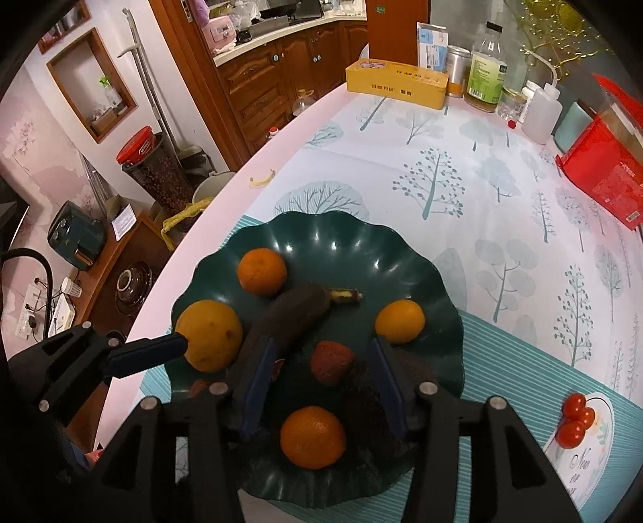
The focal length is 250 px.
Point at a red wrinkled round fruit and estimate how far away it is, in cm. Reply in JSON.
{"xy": [331, 360], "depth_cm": 15.3}
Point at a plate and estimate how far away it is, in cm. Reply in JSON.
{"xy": [333, 249], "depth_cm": 20.9}
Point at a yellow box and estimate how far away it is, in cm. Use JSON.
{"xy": [420, 86], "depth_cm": 29.2}
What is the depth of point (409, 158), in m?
0.265
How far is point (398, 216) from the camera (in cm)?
23.2
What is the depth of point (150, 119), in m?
0.776
